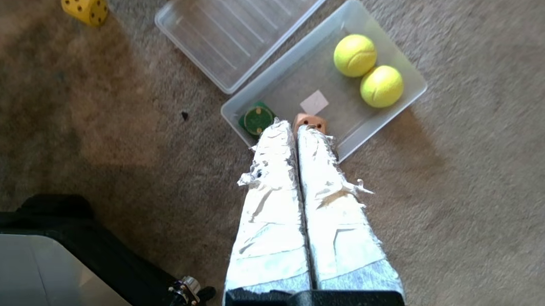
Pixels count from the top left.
The depth at the spot at pixel <63, 55> is 56.3 cm.
Measured from the camera, the spot at pixel <344, 98> is 56.6 cm away.
Along the camera's viewing axis, the spot at pixel <12, 154> is 56.6 cm out.
In this image, the depth of the spot at pixel <310, 95> is roughly 56.5 cm.
The estimated distance from the spot at pixel <310, 95> to the spot at pixel <155, 197> is 32.0 cm.
The distance of the spot at pixel <497, 151> from the spot at pixel <12, 154> is about 84.9 cm.
From the viewpoint of this photo, the spot at pixel <497, 151> is 58.0 cm away.
As the crow flies, the spot at pixel <344, 98> to the spot at pixel <194, 238> is 35.4 cm.
